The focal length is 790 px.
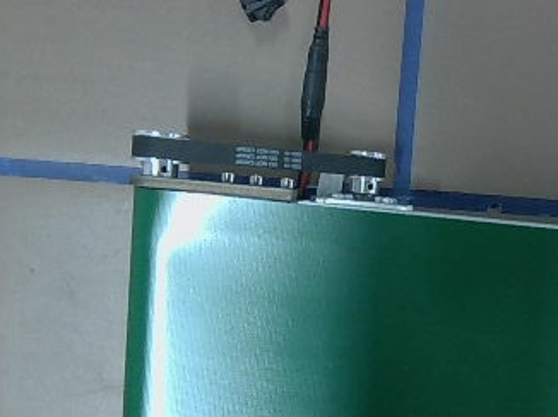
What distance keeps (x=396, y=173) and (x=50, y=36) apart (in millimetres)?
203

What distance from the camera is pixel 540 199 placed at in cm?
43.7

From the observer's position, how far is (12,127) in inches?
18.47

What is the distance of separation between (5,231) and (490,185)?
0.905 ft

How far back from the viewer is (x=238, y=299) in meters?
0.386

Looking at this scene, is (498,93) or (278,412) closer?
(278,412)

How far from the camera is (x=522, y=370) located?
0.372m

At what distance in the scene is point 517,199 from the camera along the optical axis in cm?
43.8

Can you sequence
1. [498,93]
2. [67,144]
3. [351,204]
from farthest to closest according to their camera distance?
[67,144], [498,93], [351,204]

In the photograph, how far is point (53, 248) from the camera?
471 mm

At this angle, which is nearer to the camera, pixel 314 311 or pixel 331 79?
pixel 314 311

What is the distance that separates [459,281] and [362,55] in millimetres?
144

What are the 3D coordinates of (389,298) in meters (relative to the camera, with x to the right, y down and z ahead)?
(0.053, 0.043, 0.378)

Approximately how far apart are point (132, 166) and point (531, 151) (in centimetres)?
22.3

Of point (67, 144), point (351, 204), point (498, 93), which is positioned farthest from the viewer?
point (67, 144)

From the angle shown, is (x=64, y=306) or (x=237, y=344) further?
(x=64, y=306)

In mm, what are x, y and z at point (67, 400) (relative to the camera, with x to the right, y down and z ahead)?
(-124, 113, 475)

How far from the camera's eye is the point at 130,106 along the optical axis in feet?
1.511

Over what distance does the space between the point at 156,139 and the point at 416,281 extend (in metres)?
0.140

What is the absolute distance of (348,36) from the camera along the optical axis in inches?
17.50

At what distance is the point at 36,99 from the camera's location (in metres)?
0.466

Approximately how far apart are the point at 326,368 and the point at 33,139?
214 millimetres

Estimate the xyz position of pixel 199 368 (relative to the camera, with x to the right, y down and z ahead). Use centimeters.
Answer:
(-3.9, 7.8, 38.9)
